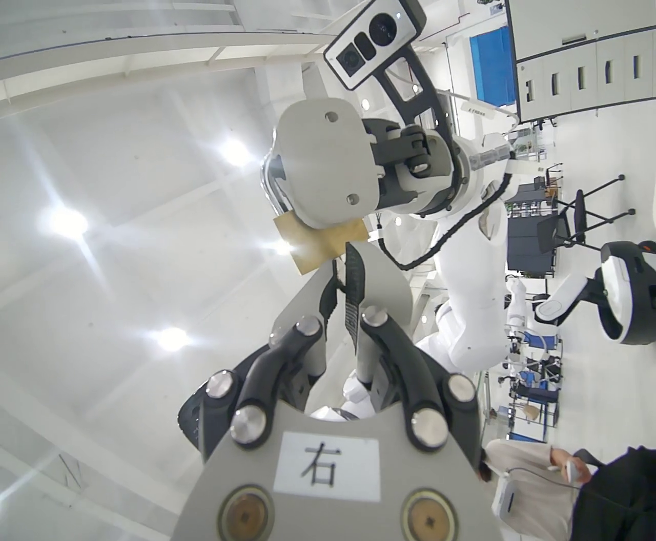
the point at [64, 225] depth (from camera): 2.27m
